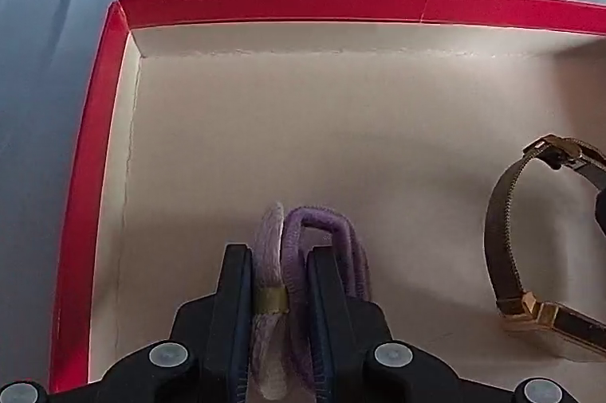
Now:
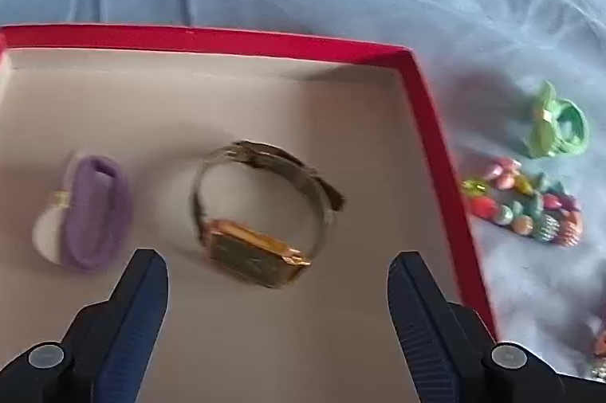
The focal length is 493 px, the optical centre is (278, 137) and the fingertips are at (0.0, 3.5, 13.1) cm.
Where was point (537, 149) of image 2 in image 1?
out of view
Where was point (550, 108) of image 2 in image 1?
out of view
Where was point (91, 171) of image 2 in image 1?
[304, 232]
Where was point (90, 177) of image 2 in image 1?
[306, 243]
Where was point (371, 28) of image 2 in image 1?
out of view
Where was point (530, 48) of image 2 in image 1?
out of view
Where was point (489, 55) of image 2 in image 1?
out of view
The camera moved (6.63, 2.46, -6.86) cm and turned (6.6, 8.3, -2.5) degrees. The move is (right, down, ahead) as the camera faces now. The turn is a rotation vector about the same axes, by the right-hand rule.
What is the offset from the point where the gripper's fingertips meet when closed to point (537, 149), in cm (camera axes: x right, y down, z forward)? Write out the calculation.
In image 1: out of view, so can't triangulate
Estimated depth ≈ 23.3 cm
Right of the camera ≈ 13.6 cm
Down from the camera ≈ 0.6 cm
From the fingertips = (right, down, depth) - fingertips = (13.6, 0.6, 23.3) - (0.0, 3.5, 13.1) = (13.6, -2.9, 10.2) cm
Is that point where the fingertips would close? no
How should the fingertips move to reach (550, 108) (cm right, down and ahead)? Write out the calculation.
In image 1: out of view, so can't triangulate
Estimated depth ≈ 23.6 cm
Right of the camera ≈ 14.6 cm
Down from the camera ≈ -1.6 cm
From the fingertips = (right, down, depth) - fingertips = (14.6, -1.6, 23.6) - (0.0, 3.5, 13.1) = (14.6, -5.1, 10.5) cm
Is that point where the fingertips would close? no
